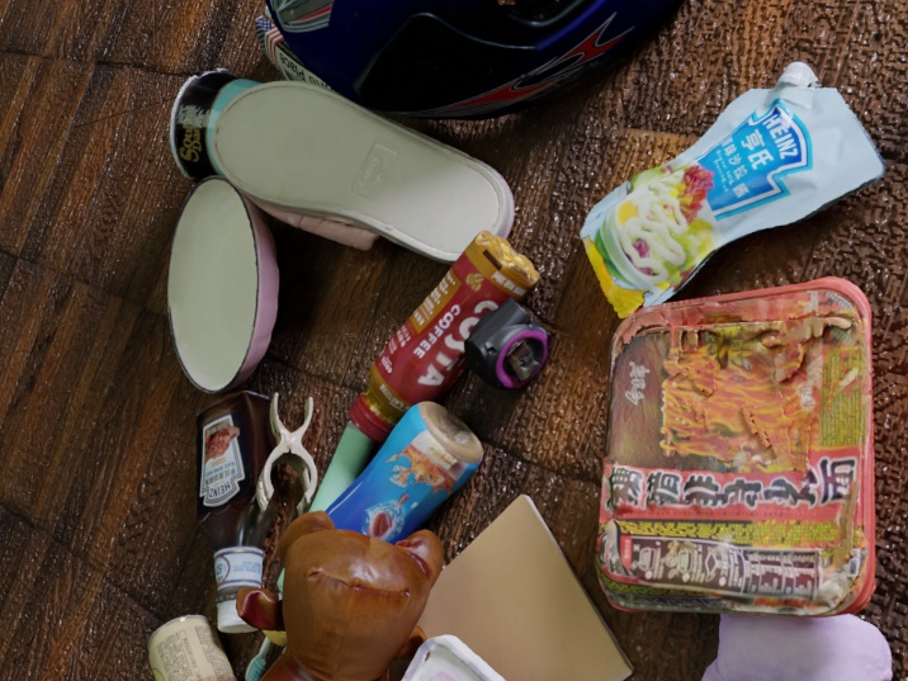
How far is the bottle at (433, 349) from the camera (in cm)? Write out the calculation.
Edges: (514, 249), (360, 432)
Actual size ≈ 17.8 cm
Apparent size = √((514 − 360)² + (432 − 249)²) = 239 px
Focal length ≈ 1160 px
Distance from the camera = focal length × actual size ÷ apparent size = 1160 × 17.8 ÷ 239 = 86.4 cm
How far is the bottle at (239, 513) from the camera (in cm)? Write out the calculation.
Edges: (236, 392), (233, 634)
Actual size ≈ 20.2 cm
Apparent size = √((236 − 233)² + (634 − 392)²) = 242 px
Distance from the camera = focal length × actual size ÷ apparent size = 1160 × 20.2 ÷ 242 = 96.8 cm
